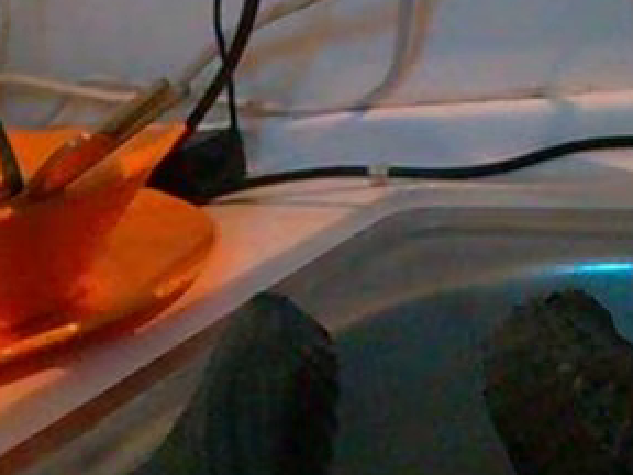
Operator: How far back from the lens is the spot at pixel (313, 341)?
Robot: Maybe 0.091m.
Operator: Tell me the distance from the viewpoint to the spot at pixel (67, 7).
Robot: 0.586m or so.
Operator: How far from the camera would you say the spot at pixel (82, 25) is?
Robot: Depth: 0.582m.
Operator: Need the closer of the spot at pixel (535, 181) and the spot at pixel (631, 423) to the camera.
Robot: Looks like the spot at pixel (631, 423).
Operator: the spot at pixel (390, 330) vs the spot at pixel (528, 45), which is further away
Robot: I'd go with the spot at pixel (528, 45).
Operator: Compute the norm of the vector from the spot at pixel (535, 181) to the spot at pixel (313, 341).
Robot: I get 0.343m.
